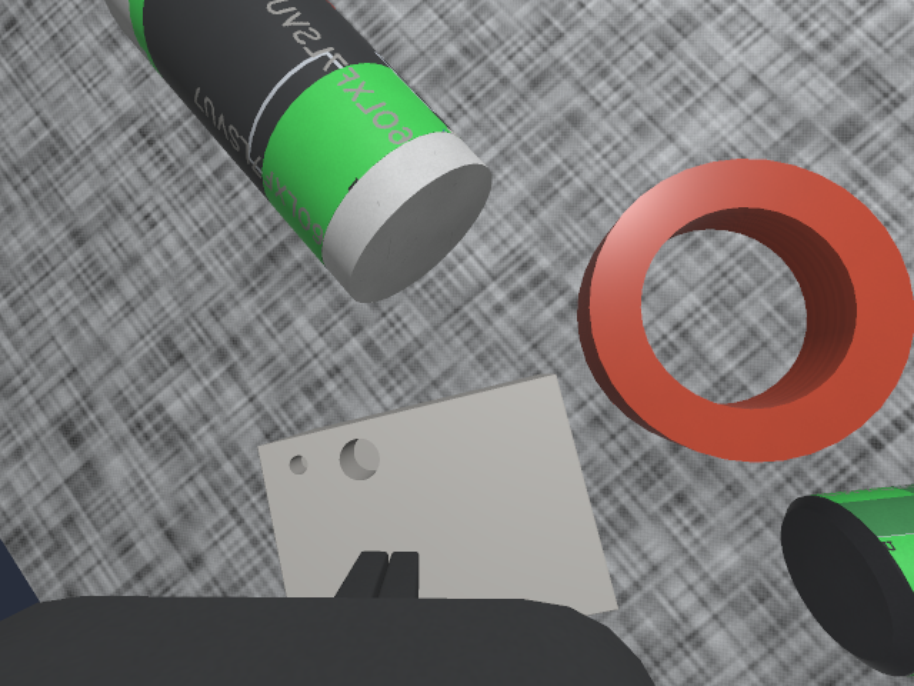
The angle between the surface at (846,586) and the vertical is 0 deg.
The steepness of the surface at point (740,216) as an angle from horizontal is 90 deg.
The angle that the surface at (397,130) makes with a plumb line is 66 deg.
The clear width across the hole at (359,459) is 0.6 inches.
